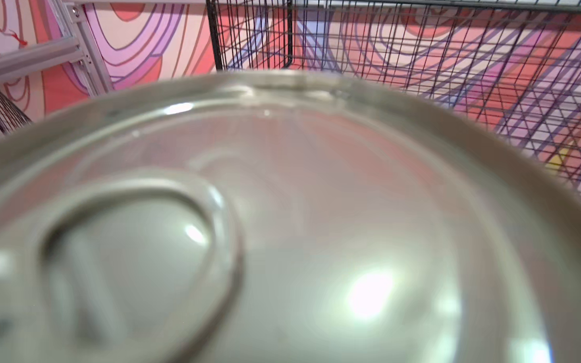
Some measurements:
Is the camera more than 30 cm away from the surface at [125, 69]?
Answer:
yes
what is distance of the surface at [42, 94] to the camera
Report lengths in centimeters. Round it.
Answer:
approximately 44 cm
what is the distance from camera to the surface at [391, 68] minus the distance to the surface at [99, 351]
Report lengths in centimeters. Round it.
Answer:
approximately 27 cm
Do you think the surface at [363, 73] or the surface at [103, 13] is closer to the camera?
Answer:
the surface at [363, 73]
What's the distance from my viewpoint to the surface at [68, 0] (centimeters)? Round it.
Answer:
approximately 42 cm
I'm wondering how far the surface at [125, 69] is from the surface at [99, 351]. Report lengths in centimeters. Round it.
Answer:
approximately 57 cm
Estimate how far the surface at [42, 94] lies from the surface at [103, 13] in the physical scene. Report lengths in centimeters. Round it.
Answer:
approximately 18 cm
